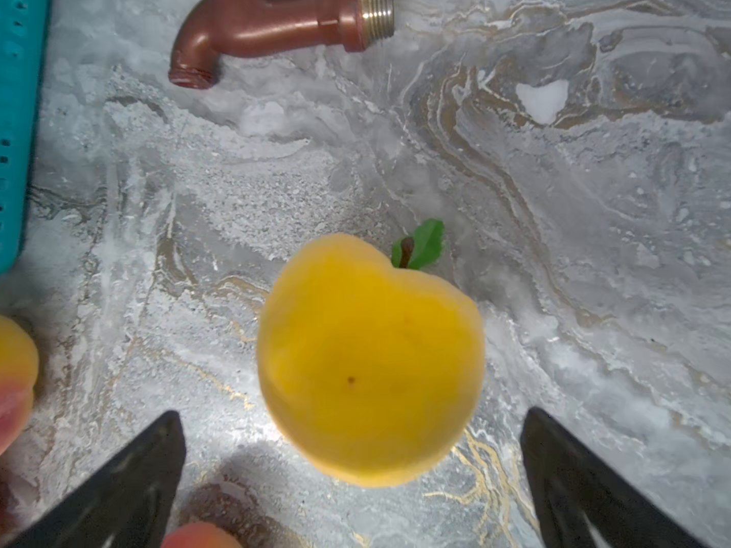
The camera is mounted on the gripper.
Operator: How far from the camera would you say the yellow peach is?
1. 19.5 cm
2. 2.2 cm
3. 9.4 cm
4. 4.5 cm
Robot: 3
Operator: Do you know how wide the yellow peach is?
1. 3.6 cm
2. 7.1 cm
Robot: 2
